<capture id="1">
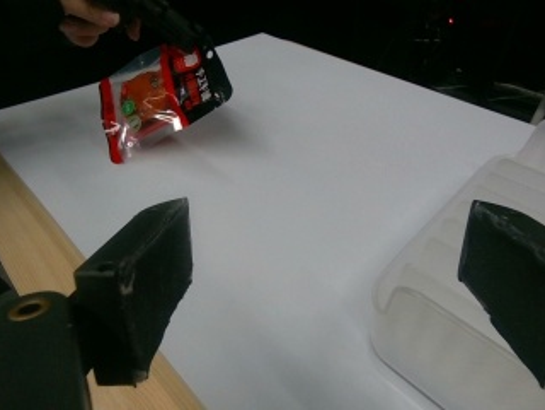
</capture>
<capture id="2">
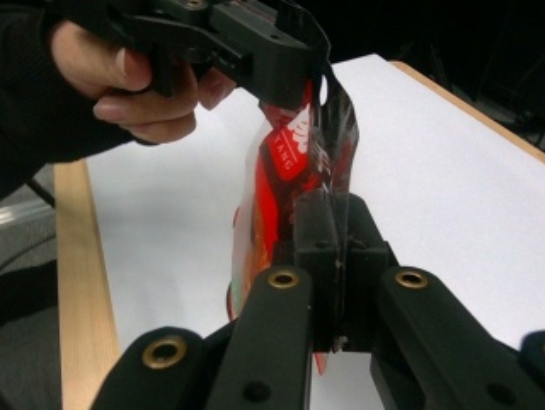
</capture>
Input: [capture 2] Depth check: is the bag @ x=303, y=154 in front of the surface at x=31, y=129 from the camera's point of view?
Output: yes
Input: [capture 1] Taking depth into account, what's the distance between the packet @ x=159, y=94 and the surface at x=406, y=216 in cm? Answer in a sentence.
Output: The estimated distance from the surface at x=406, y=216 to the packet @ x=159, y=94 is 28.8 cm.
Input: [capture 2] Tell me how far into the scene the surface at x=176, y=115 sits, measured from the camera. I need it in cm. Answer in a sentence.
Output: Looking through the camera, the surface at x=176, y=115 is about 20.8 cm away.
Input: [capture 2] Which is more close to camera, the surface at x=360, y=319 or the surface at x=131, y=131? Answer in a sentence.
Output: Looking at the surface at x=360, y=319 and the surface at x=131, y=131, the camera sits closer to the surface at x=360, y=319.
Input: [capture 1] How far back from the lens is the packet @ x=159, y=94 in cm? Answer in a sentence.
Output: The z-distance from the camera to the packet @ x=159, y=94 is 40.8 cm.
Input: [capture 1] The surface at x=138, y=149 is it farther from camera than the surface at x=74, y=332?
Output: yes
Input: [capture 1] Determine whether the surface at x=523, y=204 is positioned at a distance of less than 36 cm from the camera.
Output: yes
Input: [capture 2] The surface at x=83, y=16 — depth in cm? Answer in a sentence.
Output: The distance from the camera to the surface at x=83, y=16 comes out to 15.0 cm.
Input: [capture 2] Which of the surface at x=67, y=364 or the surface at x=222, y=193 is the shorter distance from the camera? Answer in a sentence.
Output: When the surface at x=67, y=364 and the surface at x=222, y=193 are compared by distance to the camera, the closer is the surface at x=67, y=364.
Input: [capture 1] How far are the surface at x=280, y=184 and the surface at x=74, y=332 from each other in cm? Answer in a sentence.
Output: The surface at x=280, y=184 and the surface at x=74, y=332 sit about 32.2 cm from each other.
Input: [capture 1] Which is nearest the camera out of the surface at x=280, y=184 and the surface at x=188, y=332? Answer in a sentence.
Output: Of the surface at x=280, y=184 and the surface at x=188, y=332, the one in front from the camera's view is the surface at x=188, y=332.
